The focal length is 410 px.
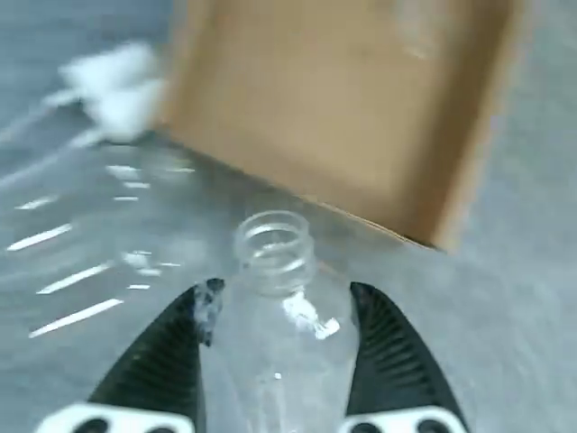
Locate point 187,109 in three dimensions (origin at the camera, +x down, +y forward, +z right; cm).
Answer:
(-5.8, 22.1, -6.1)

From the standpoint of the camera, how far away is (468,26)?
0.777ft

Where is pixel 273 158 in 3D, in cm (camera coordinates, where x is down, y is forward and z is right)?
(-3.3, 22.9, -1.4)

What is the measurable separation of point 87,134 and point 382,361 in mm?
201

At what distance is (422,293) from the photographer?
0.24 meters

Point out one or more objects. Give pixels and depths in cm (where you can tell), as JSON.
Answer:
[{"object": "clear open-necked bottle", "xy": [272, 248]}, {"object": "cardboard box", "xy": [343, 108], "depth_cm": 23.3}]

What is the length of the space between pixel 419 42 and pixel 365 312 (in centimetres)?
18.7

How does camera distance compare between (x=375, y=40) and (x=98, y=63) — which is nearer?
(x=98, y=63)

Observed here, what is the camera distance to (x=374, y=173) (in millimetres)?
235

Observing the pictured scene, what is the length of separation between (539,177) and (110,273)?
255 mm

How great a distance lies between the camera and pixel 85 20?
22.1 cm

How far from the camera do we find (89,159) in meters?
0.22

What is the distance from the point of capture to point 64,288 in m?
0.22

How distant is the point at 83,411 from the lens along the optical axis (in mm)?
72

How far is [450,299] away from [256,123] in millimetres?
152

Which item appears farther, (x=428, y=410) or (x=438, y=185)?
(x=438, y=185)

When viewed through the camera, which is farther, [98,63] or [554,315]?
[554,315]

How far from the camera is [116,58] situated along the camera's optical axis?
0.21 meters
